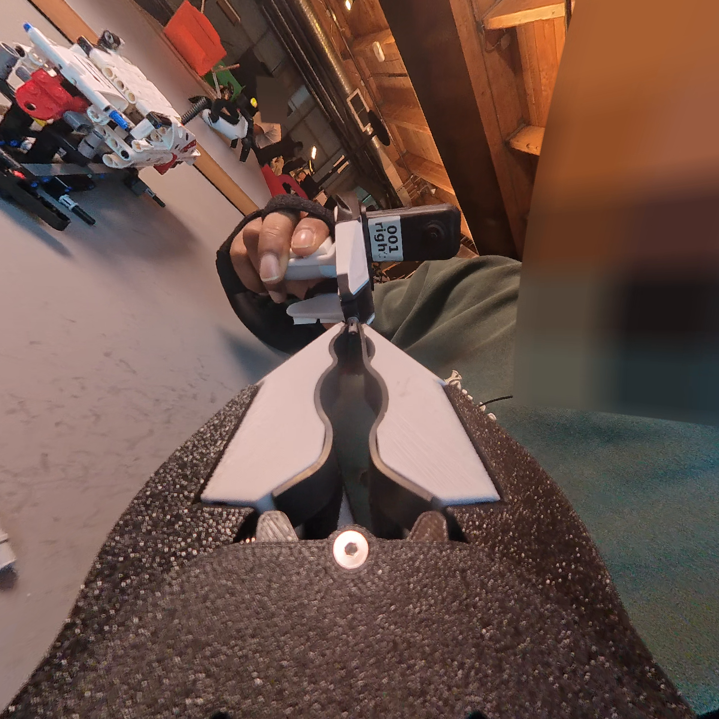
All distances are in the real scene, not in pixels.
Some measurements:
<question>How far do you reckon the spot at pixel (444,218) is from the spot at pixel (604,516)? Answer in a sentence.</question>
<answer>The distance is about 248 mm.</answer>
<question>distance from camera to the spot at pixel (350,407)? Tell me briefly.</question>
<answer>About 348 mm.</answer>
<question>Is the spot at pixel (604,516) further away from the camera than the spot at pixel (641,610)?</question>
<answer>Yes.</answer>
<question>Could you estimate how far the spot at pixel (353,283) is from the camera? Tell me briefly.</question>
<answer>Around 150 mm.</answer>
<question>Range to the spot at pixel (645,431)? Answer in a sentence.</question>
<answer>I'd estimate 221 mm.</answer>
<question>Give the depth of the spot at pixel (221,276) relative to the camera. Answer in a sentence.</question>
<answer>It's 246 mm away.</answer>
<question>Please tell me the depth of the spot at pixel (444,218) as seen from the camera. Tell me briefly.</question>
<answer>Looks like 253 mm.</answer>
